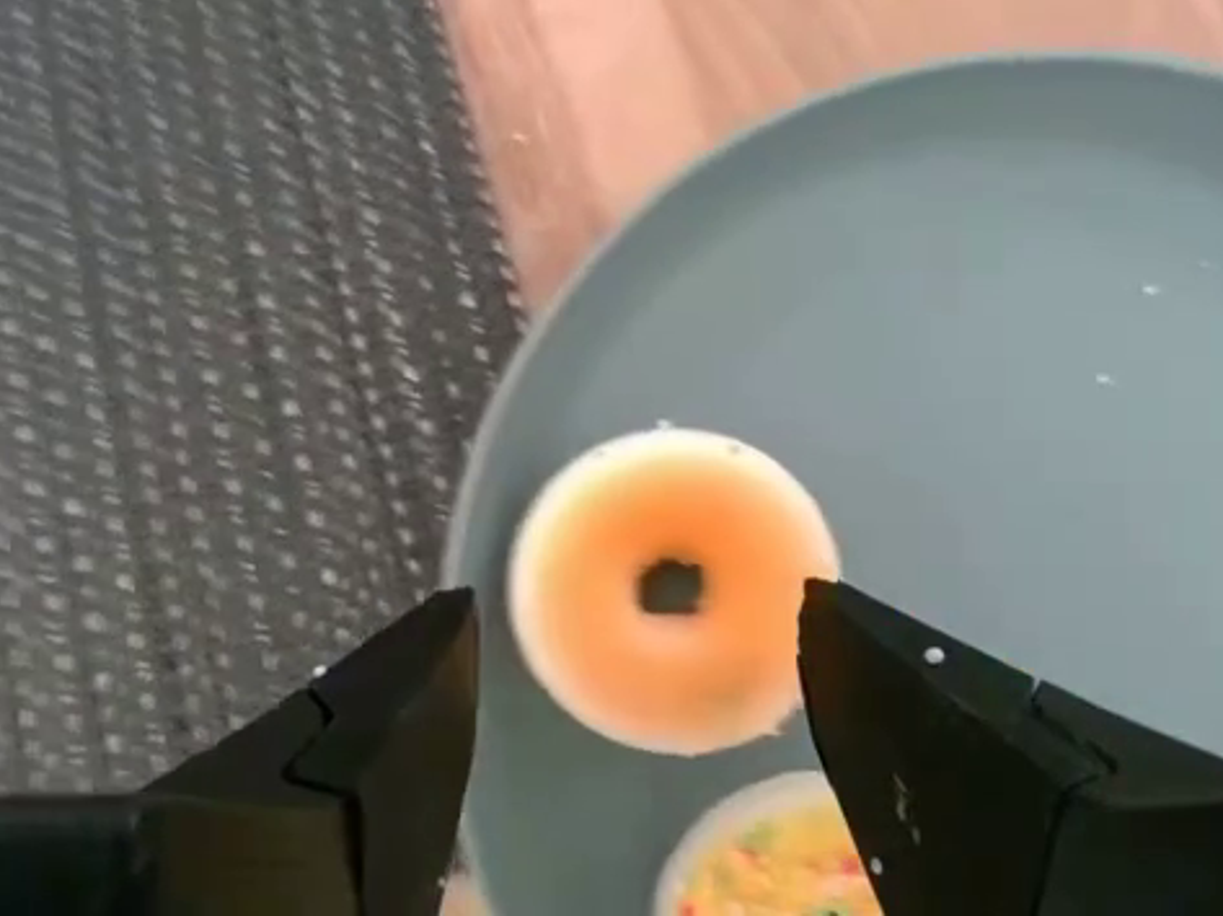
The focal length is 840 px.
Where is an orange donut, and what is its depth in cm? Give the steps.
Position in the image: (670, 544)
Opposite edges: (618, 742), (716, 436)
Apparent size = sqrt((716 - 618)^2 + (742 - 436)^2) = 321 px
Real size: about 4.6 cm
Depth = focal length * real size / apparent size = 840 * 4.6 / 321 = 12.0 cm
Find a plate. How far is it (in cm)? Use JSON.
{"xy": [999, 285], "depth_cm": 15.1}
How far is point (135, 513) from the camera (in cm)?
14.9
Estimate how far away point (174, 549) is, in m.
0.148
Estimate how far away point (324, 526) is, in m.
0.148
